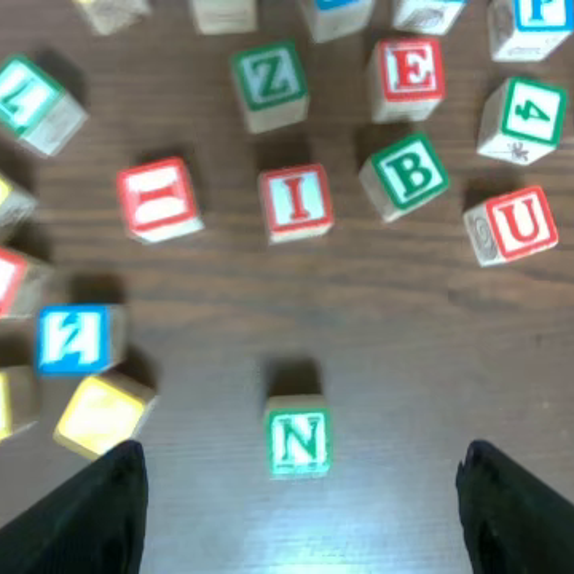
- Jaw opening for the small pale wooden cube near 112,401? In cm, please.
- 3.3 cm.
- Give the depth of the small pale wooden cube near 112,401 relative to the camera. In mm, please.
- 234 mm.
